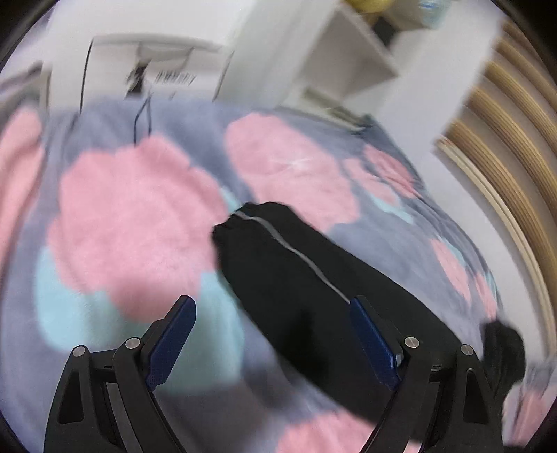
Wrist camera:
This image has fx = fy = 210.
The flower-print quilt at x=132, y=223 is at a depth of 16.1 cm.
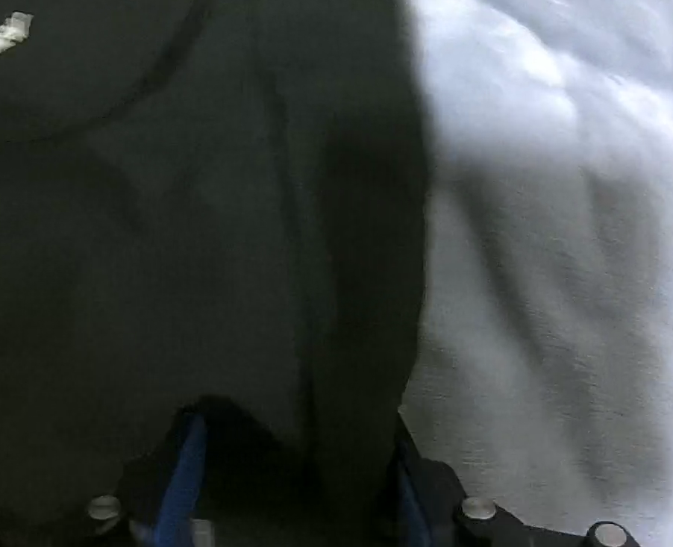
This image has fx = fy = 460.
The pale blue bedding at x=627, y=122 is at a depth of 13.4 cm.
